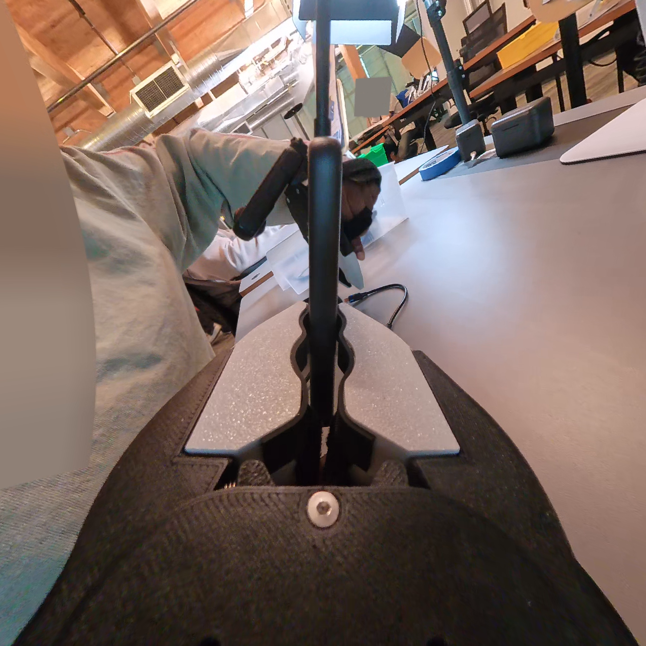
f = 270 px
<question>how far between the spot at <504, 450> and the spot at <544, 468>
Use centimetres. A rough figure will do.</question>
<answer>around 10 centimetres</answer>
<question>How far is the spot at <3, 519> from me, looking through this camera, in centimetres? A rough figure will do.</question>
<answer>around 15 centimetres</answer>
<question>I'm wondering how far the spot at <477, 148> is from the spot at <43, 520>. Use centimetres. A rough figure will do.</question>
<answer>around 81 centimetres</answer>
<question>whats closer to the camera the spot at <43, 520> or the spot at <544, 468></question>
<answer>the spot at <544, 468></answer>
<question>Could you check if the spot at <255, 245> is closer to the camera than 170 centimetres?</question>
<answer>yes</answer>
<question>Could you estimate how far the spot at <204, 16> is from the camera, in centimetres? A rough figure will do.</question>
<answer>around 375 centimetres</answer>
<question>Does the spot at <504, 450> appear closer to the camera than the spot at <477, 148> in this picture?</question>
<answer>yes</answer>
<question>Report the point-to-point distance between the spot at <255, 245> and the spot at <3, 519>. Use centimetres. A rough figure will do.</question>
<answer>around 102 centimetres</answer>
